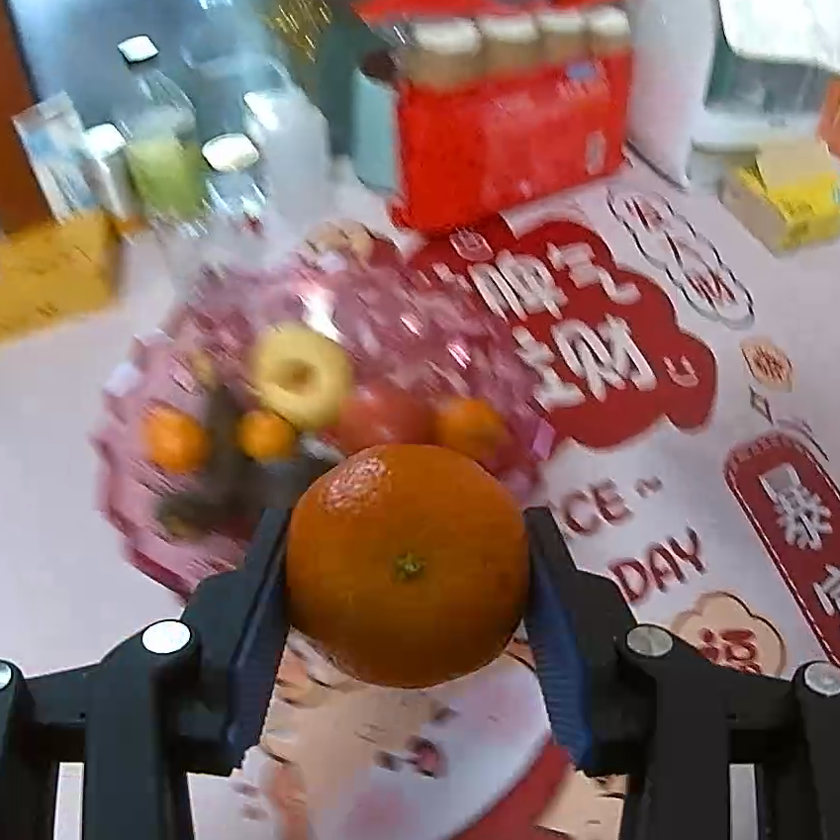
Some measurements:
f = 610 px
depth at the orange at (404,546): 0.093 metres
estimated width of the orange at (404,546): 0.041 metres
